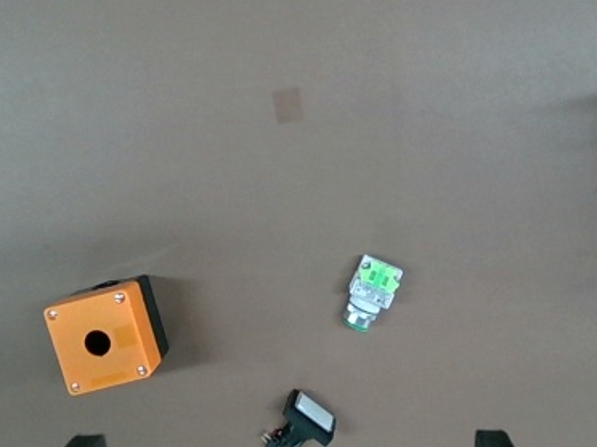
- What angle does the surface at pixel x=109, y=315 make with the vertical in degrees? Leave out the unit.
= 89
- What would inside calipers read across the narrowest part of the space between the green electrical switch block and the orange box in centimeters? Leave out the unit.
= 16.0
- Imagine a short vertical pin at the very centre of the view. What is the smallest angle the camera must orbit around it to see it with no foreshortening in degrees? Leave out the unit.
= 82
